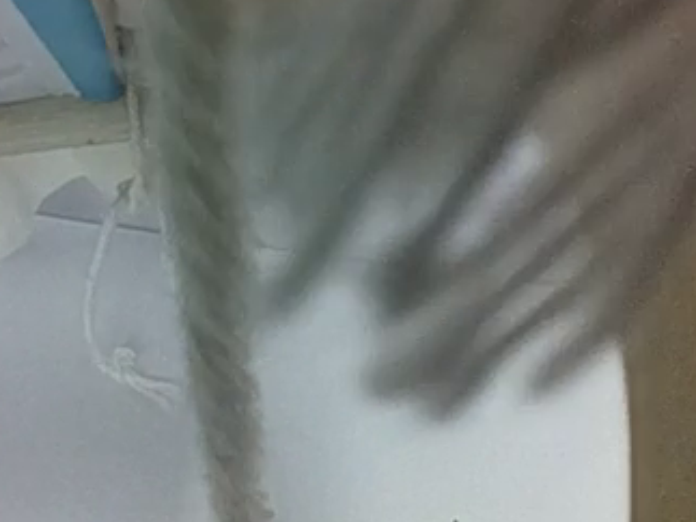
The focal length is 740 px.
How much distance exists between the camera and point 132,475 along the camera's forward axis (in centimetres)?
24.6

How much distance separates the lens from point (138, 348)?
0.249m

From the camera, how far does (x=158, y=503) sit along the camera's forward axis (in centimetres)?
24.3

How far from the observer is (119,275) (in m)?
0.250
